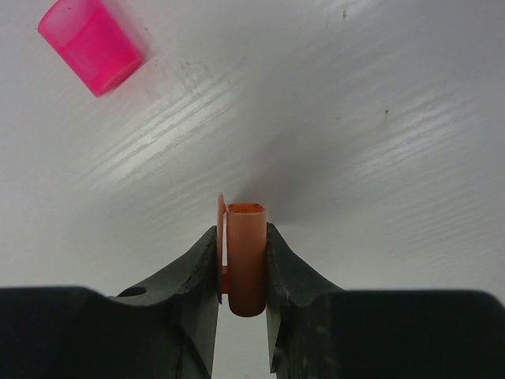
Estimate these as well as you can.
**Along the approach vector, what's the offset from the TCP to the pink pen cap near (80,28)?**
~0.042 m

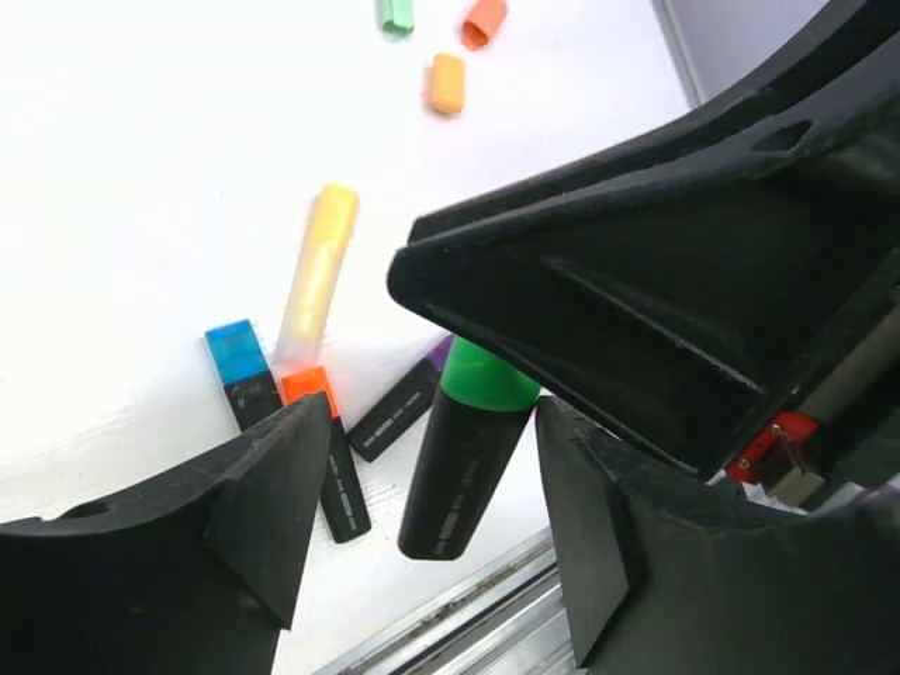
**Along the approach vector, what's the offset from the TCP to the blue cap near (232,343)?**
~0.115 m

